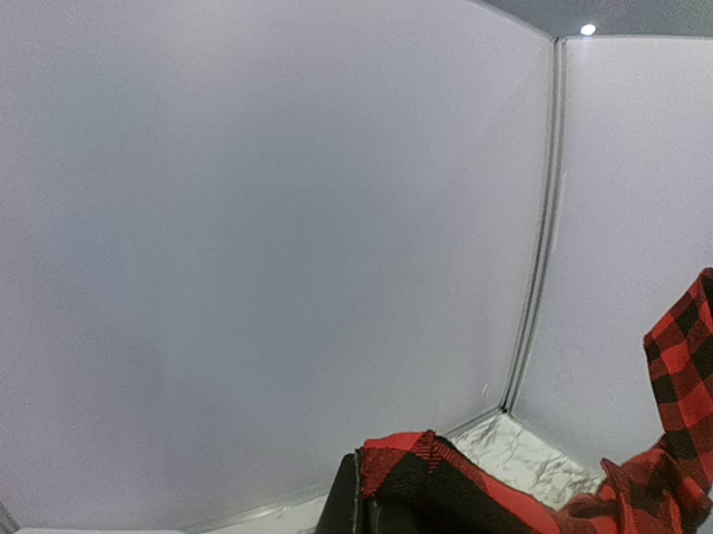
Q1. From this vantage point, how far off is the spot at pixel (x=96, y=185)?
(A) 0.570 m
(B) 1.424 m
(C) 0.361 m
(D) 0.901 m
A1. C

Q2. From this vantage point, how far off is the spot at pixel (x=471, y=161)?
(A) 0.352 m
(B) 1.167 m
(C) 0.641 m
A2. C

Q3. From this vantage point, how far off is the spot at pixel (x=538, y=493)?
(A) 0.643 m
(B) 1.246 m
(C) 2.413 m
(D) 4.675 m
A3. A

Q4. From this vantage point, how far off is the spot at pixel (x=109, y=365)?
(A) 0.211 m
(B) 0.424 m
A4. B

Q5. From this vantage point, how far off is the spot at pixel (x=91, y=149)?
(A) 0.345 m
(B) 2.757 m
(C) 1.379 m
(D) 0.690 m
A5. A

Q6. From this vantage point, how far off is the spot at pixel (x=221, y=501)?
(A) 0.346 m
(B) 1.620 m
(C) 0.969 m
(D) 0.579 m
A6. D

